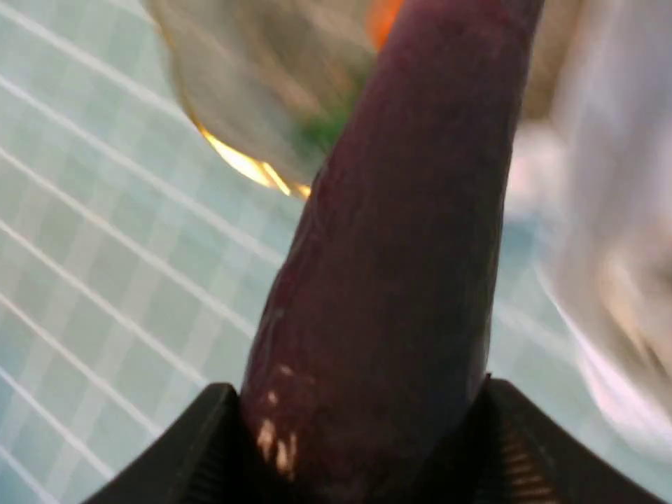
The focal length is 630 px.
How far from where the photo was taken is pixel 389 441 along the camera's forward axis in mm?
93

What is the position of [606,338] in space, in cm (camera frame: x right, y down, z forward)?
(11.0, 3.5, 26.1)

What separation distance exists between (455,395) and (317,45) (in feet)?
0.890

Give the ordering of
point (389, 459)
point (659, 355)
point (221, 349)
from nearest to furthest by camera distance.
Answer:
point (389, 459) → point (659, 355) → point (221, 349)

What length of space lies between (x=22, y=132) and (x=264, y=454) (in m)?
0.385

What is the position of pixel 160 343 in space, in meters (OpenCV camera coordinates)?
(-0.102, 0.053, 0.367)

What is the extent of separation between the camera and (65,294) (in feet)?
1.281

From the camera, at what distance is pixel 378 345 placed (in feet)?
0.313

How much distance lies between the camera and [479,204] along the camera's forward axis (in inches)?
4.21

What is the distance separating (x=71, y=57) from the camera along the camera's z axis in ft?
1.313

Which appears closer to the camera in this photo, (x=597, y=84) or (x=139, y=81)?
(x=597, y=84)

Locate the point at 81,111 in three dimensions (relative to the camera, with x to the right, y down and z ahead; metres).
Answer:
(-0.159, -0.088, 0.395)

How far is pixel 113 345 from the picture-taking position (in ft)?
1.238

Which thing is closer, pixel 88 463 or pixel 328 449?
pixel 328 449

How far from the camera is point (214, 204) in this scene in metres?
0.358

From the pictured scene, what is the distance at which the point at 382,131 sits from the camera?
109 mm

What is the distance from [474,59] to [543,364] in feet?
0.767

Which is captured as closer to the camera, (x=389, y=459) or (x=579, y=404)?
(x=389, y=459)

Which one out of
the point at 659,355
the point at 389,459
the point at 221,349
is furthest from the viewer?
the point at 221,349

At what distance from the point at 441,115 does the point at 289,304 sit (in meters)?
0.041

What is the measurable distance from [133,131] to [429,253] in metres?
0.319

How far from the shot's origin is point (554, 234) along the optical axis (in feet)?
0.871

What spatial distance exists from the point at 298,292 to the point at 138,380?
297mm
